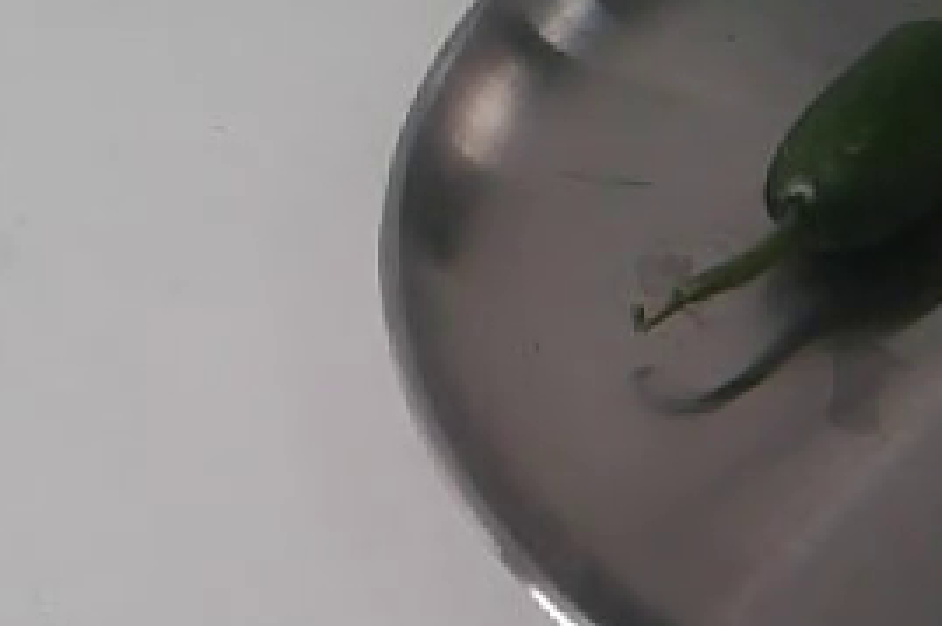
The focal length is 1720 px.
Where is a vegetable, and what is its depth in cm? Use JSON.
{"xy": [905, 127], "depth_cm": 28.7}
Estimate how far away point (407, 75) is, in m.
0.35
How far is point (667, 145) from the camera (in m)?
0.32
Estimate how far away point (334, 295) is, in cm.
31.3
